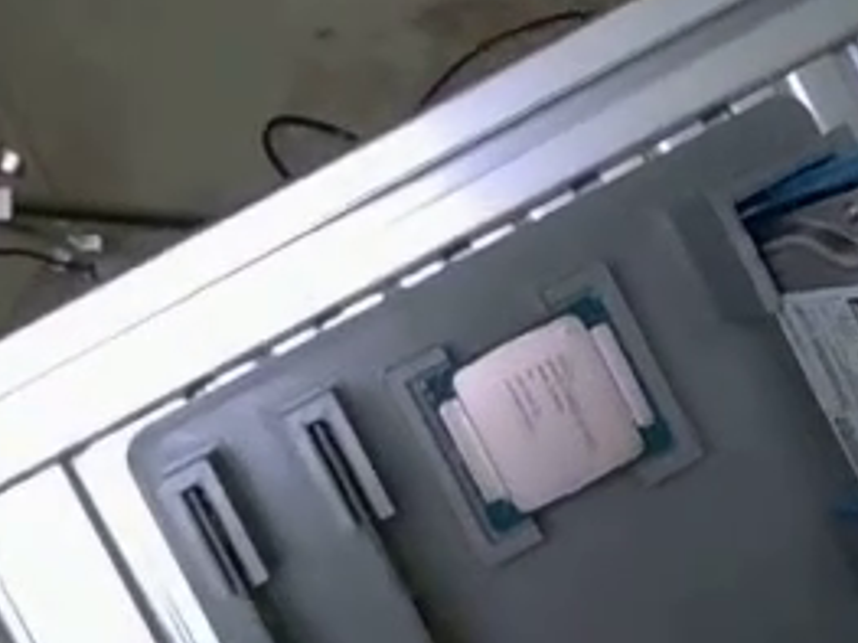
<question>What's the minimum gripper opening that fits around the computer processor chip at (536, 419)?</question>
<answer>around 48 mm</answer>
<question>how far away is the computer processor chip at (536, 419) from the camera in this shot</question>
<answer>around 329 mm</answer>
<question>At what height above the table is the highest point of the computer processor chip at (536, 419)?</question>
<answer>around 24 mm</answer>
